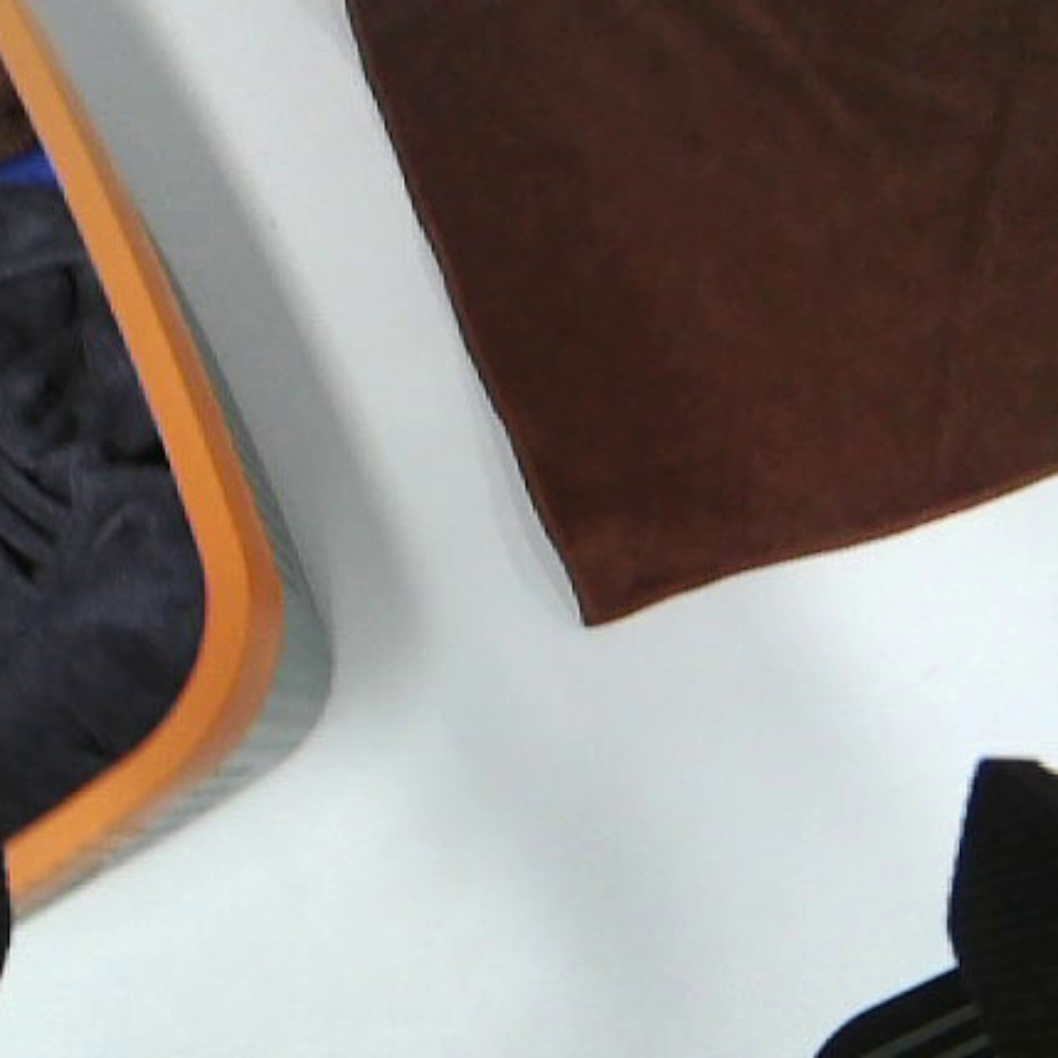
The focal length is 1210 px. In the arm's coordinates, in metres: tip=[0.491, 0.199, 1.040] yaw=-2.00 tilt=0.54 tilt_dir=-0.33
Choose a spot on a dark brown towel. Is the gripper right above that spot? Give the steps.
Dark brown towel: pixel (812, 270)
Spot straight below the gripper: (516, 777)
Error right in the picture ≈ 0.112 m
Error up in the picture ≈ 0.192 m
Picture right, in the arm's axes = (cos(yaw), sin(yaw)) = (cos(-2.00), sin(-2.00)) = (-0.416, -0.909)
Picture up, in the arm's axes = (-sin(yaw), cos(yaw)) = (0.909, -0.416)
Move = error right × picture right + error up × picture up = 0.112 × (-0.416, -0.909) + 0.192 × (0.909, -0.416) = (0.128, -0.182) m
Target = tip + move = (0.491, 0.199) + (0.128, -0.182) = (0.619, 0.017) m
Distance to move = √(0.128² + (-0.182)²) = 0.223 m
Lined up (within 0.02 m)? 0.223 ≥ 0.02, so no
